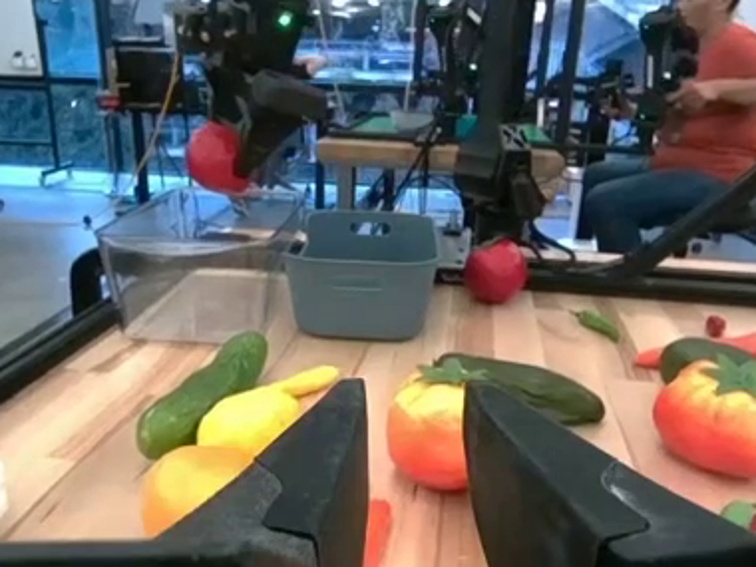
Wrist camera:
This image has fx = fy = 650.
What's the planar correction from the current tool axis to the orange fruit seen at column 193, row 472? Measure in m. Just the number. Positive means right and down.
[-0.091, 0.132]
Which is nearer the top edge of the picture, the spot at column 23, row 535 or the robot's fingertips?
the robot's fingertips
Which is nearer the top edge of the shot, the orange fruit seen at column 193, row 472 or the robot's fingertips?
the robot's fingertips
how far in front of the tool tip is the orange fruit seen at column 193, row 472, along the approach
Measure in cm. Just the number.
17.2
